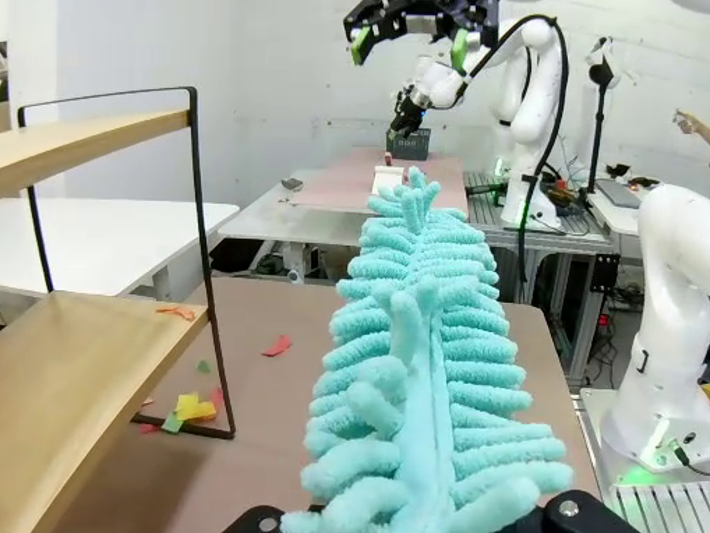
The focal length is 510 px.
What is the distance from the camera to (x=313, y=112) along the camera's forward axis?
126.77 inches

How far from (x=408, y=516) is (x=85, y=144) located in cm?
26.7

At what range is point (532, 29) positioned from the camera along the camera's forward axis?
1.44 meters

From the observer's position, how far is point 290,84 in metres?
3.15

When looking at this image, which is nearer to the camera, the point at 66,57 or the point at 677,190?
the point at 677,190

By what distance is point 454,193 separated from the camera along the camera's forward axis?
1825mm

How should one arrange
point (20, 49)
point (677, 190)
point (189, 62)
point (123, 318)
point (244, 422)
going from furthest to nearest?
point (189, 62) → point (20, 49) → point (677, 190) → point (244, 422) → point (123, 318)

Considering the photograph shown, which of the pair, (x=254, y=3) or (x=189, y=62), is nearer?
(x=189, y=62)

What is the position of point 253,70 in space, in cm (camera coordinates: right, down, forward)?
(-67.6, -129.2, 312.5)

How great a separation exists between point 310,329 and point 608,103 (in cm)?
291.4

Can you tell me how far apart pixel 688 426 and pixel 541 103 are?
47.03 inches

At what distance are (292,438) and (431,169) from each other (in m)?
1.81

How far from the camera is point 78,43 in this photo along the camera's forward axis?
5.100 ft

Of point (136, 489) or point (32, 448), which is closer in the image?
point (32, 448)

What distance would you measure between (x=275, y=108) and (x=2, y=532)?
326.1 centimetres

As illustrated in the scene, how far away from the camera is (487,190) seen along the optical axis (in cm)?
212.2

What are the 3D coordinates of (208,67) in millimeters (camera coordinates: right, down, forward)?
(-841, -1140, 2667)

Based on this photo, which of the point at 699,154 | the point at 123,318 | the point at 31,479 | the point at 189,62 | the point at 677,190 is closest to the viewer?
the point at 31,479

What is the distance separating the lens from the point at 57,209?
135.8cm

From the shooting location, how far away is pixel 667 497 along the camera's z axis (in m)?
0.57

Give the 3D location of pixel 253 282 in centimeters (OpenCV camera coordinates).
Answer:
(-18.0, 2.7, 88.2)

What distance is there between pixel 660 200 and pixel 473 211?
1.25 metres

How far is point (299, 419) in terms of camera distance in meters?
0.55
